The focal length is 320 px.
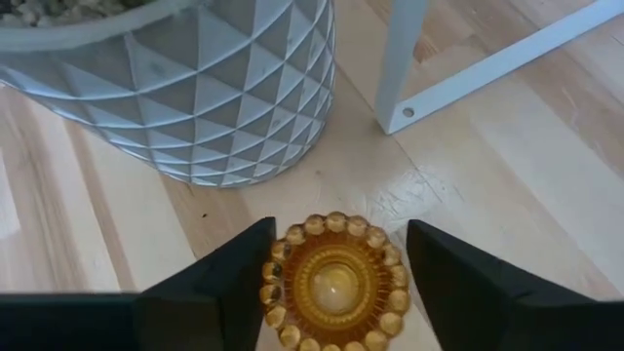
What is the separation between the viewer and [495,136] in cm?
17.9

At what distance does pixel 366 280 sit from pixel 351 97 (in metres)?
0.134

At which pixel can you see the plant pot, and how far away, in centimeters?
(186,87), 8.9 centimeters

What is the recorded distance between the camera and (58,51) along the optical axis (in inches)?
2.67

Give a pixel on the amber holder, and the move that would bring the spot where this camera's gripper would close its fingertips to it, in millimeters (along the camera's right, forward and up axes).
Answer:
(334, 281), offset (-5, -26, -9)

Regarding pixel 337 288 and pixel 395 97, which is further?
pixel 395 97

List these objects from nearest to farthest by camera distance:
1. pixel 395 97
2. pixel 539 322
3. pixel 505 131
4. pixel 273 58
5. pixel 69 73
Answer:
pixel 539 322 < pixel 69 73 < pixel 273 58 < pixel 395 97 < pixel 505 131

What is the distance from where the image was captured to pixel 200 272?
67 millimetres

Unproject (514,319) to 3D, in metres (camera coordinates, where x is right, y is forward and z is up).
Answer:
(0.036, 0.056, -0.026)

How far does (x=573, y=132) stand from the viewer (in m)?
0.177

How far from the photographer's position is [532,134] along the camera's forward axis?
0.585ft

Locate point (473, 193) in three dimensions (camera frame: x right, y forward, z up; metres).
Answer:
(0.087, 0.170, -0.009)

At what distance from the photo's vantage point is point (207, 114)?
0.103 metres

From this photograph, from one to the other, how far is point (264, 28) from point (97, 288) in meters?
0.165

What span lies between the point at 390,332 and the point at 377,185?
107mm

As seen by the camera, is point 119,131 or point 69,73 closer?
point 69,73

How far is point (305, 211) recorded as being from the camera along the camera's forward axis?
175 millimetres

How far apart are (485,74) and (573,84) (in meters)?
0.050

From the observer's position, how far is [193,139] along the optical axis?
0.114m
